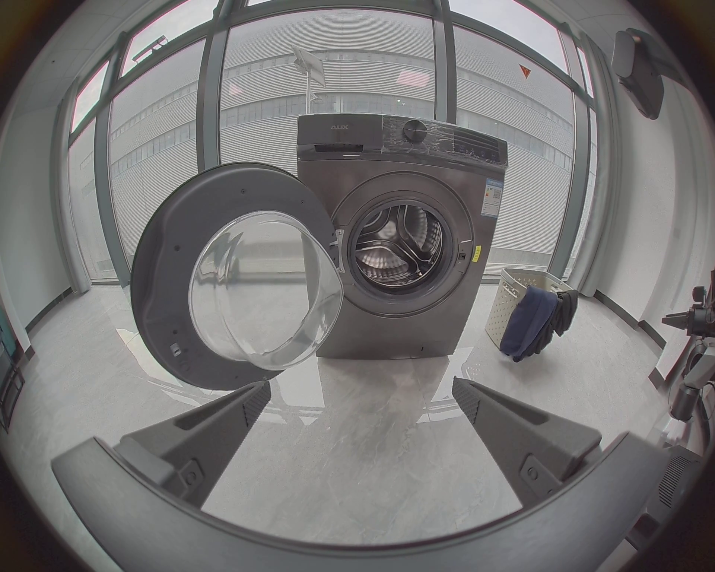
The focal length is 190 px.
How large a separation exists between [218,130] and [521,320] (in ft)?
6.538

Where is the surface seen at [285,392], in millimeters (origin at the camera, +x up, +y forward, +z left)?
(-390, 629, 263)

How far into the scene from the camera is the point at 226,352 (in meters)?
0.293

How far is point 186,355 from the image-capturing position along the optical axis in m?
0.234

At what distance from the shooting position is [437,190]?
0.470 m

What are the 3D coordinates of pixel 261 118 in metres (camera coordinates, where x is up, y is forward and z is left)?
(1.049, 0.898, 0.596)

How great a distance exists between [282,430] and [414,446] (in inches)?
16.24

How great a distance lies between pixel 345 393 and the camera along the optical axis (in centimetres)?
64.3

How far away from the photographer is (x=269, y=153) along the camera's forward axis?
1.014m

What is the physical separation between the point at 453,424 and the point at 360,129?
90.8cm

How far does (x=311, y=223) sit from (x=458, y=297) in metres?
0.535

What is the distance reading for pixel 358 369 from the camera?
741mm

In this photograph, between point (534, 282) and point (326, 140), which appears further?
point (534, 282)

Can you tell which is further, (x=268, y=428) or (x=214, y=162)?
(x=214, y=162)

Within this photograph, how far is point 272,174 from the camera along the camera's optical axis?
28.8 cm

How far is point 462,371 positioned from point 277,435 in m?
0.734

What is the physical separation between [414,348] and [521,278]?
70.9cm

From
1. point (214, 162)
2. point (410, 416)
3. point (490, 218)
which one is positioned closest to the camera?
point (490, 218)

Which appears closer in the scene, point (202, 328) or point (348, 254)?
point (202, 328)

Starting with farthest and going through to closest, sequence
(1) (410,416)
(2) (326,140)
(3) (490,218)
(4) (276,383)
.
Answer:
(4) (276,383) → (1) (410,416) → (3) (490,218) → (2) (326,140)

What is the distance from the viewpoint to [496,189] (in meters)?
0.455

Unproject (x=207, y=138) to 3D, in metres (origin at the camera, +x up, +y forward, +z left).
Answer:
(0.921, 0.826, 0.934)

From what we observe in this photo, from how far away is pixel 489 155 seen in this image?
0.403 metres
